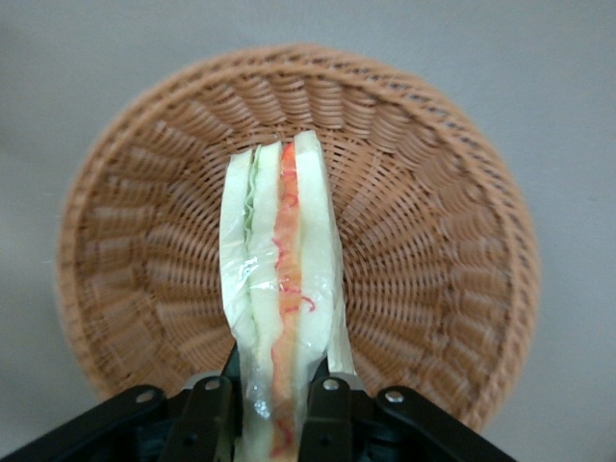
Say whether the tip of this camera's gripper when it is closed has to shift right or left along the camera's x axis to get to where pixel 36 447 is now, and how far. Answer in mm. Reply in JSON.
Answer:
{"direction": "left", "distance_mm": 54}

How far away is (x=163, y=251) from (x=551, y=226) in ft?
0.912

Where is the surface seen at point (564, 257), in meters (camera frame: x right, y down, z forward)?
(0.182, 0.015, 0.266)

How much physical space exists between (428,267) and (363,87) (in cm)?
12.9

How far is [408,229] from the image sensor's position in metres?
0.250

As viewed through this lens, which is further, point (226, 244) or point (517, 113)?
point (517, 113)

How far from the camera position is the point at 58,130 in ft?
0.877

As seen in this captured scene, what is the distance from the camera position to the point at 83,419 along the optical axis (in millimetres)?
100

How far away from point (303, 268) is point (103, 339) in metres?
0.184

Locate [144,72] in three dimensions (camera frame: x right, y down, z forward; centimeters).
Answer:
(-11.4, -11.3, 25.6)

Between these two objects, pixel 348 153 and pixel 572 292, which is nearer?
pixel 348 153

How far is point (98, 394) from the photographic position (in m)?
0.249

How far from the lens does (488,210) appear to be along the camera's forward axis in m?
0.211

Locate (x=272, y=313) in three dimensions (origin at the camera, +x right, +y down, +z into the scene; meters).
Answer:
(-0.014, 0.029, 0.139)

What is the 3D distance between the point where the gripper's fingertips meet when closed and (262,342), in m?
0.031

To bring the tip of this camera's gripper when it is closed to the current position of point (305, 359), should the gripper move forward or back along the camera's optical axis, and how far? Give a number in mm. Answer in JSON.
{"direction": "back", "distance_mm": 29}

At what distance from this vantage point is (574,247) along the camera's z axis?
264 millimetres

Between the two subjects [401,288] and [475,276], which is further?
[401,288]

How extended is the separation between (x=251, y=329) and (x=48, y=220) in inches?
9.18

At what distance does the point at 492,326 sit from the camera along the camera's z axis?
0.752 feet

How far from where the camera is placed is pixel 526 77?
24.3cm

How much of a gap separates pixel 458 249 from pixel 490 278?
28 millimetres

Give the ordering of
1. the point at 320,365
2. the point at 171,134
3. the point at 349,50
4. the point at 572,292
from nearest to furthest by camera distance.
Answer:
the point at 320,365 → the point at 171,134 → the point at 349,50 → the point at 572,292

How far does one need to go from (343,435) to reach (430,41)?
243mm

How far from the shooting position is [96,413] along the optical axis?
10.2 centimetres

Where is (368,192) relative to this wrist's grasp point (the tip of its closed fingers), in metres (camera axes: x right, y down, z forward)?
(0.050, -0.081, 0.083)

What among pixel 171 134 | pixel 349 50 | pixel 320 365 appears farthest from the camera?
pixel 349 50
